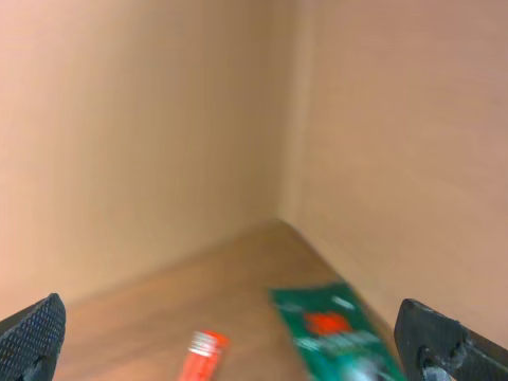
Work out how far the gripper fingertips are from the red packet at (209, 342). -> 44.6 centimetres
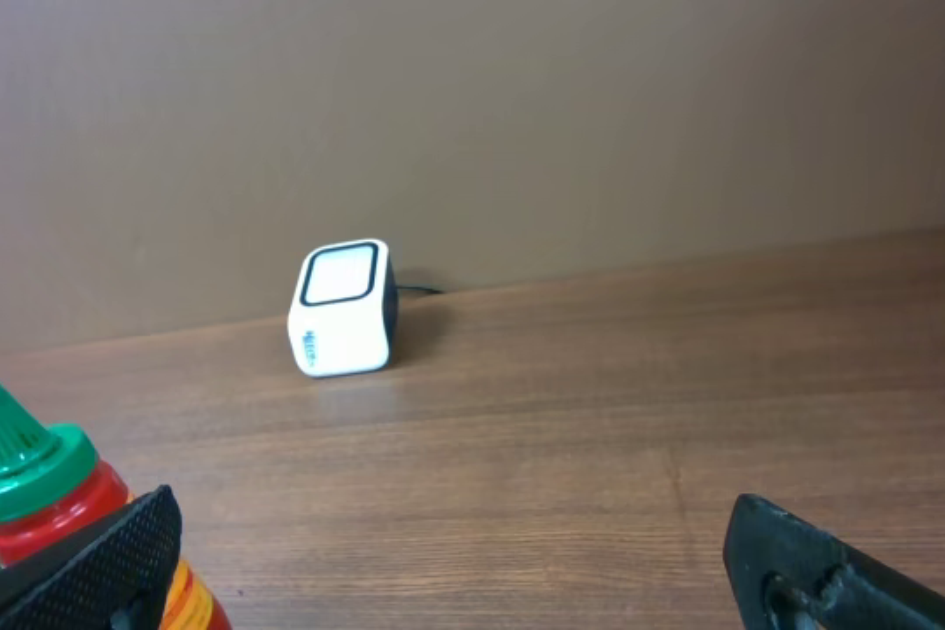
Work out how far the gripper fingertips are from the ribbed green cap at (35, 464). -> 16.8 centimetres
